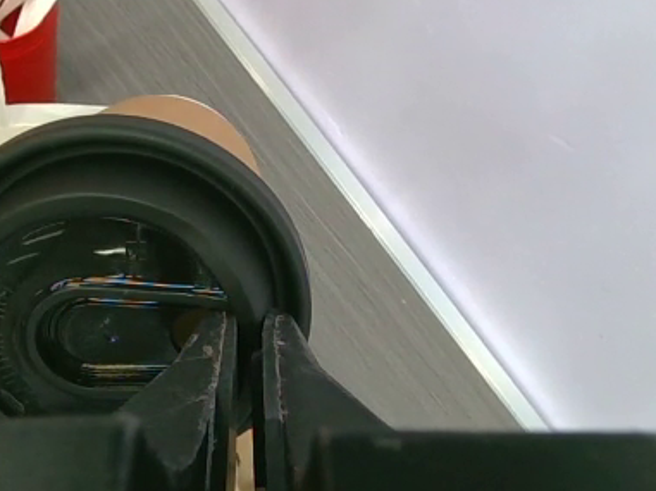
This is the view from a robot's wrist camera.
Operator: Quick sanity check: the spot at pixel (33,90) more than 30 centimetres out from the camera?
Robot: yes
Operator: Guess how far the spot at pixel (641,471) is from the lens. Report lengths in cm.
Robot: 3.5 centimetres
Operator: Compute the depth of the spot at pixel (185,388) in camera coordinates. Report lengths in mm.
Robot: 95 millimetres
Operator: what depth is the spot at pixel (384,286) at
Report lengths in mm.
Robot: 680 millimetres
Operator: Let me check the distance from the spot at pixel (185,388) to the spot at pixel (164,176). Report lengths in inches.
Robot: 2.1 inches
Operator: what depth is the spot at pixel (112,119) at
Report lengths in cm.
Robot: 13.6 centimetres
